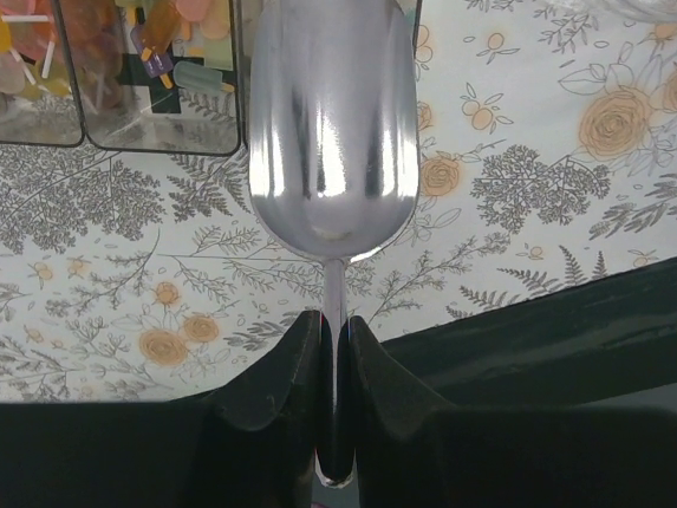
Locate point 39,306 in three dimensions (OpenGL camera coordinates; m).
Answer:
(-0.237, -0.042, -0.361)

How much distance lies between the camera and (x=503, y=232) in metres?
0.31

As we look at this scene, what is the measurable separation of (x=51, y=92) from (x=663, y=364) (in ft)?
1.55

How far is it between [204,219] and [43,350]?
202mm

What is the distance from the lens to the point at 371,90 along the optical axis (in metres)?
0.14

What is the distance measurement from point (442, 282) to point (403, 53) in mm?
218

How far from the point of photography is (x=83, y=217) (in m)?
0.32

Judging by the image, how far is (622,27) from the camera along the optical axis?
25.0cm

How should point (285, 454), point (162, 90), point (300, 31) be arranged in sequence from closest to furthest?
point (285, 454) → point (300, 31) → point (162, 90)

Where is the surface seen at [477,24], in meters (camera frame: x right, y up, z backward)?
(0.075, 0.124, -0.252)

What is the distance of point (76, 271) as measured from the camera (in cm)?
34.3

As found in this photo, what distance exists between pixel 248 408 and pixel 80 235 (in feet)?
1.01

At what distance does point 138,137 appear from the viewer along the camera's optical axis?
11.21 inches

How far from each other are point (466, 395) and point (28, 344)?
0.37 meters

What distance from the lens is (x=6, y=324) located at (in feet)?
1.22

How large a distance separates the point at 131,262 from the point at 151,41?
6.16 inches

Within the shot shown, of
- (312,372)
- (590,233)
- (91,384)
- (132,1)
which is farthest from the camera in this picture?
(91,384)

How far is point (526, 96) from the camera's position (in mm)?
269

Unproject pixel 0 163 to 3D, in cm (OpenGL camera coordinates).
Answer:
(-22.4, 6.0, -30.3)

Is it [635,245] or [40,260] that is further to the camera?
[40,260]

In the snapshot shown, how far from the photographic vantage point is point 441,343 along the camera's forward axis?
1.184 feet

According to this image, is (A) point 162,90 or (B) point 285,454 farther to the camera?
(A) point 162,90
